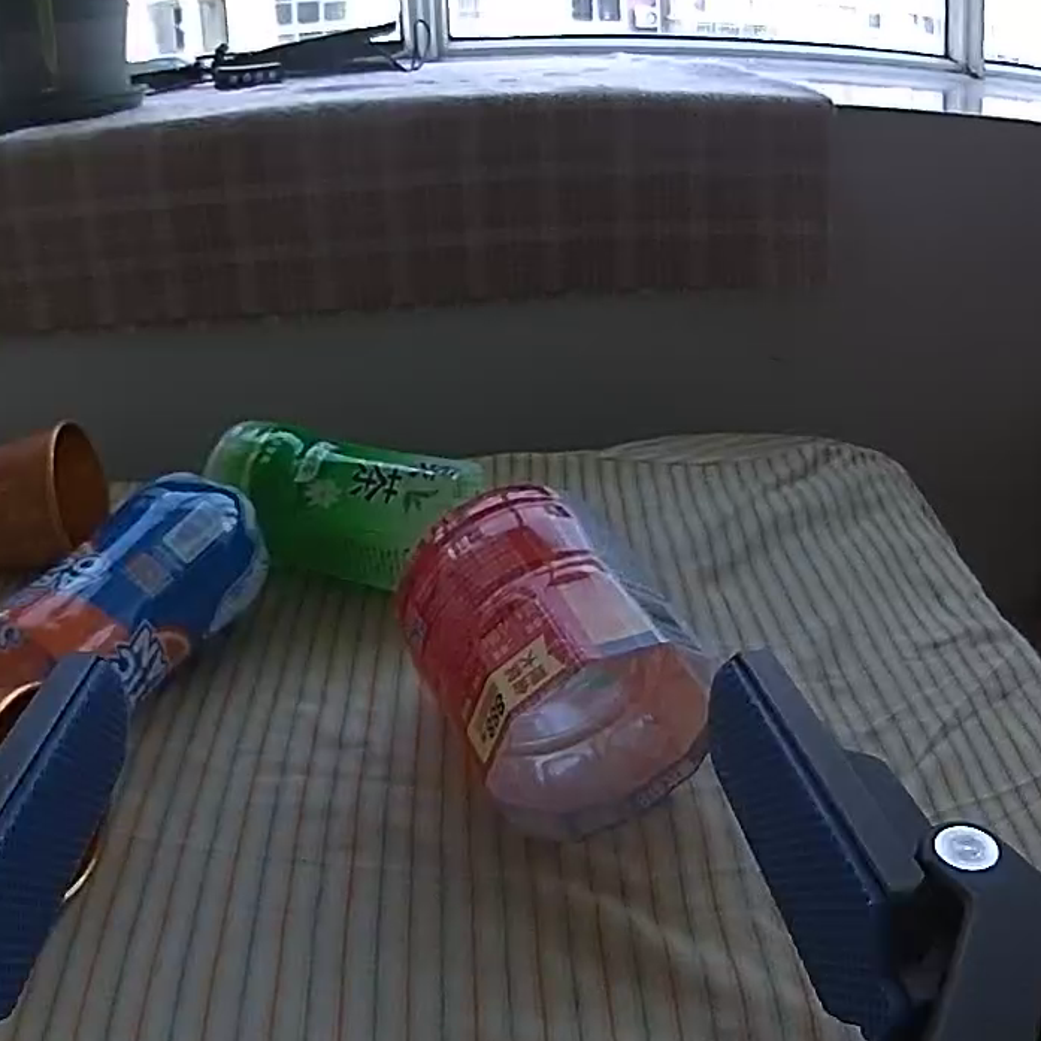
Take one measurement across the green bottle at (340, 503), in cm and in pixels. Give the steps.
Actual size ≈ 5.6 cm
Endpoints: (327, 575), (352, 444)
Size in the image = √((352 − 327)² + (575 − 444)²) = 133 px
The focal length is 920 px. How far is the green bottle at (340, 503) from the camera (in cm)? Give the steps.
Distance from the camera = focal length × actual size ÷ size in the image = 920 × 5.6 ÷ 133 = 38.7 cm
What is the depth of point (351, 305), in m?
0.572
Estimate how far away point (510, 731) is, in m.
0.236
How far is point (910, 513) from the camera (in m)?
0.419
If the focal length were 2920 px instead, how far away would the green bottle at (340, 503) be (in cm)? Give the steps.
Distance from the camera = focal length × actual size ÷ size in the image = 2920 × 5.6 ÷ 133 = 122.9 cm
